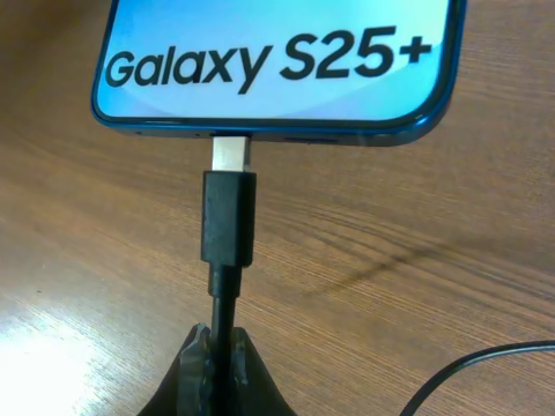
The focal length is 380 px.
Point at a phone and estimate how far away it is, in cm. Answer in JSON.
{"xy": [318, 71], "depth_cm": 6.6}
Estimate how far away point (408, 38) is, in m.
0.06
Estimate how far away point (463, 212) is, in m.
0.29
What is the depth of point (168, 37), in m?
0.08
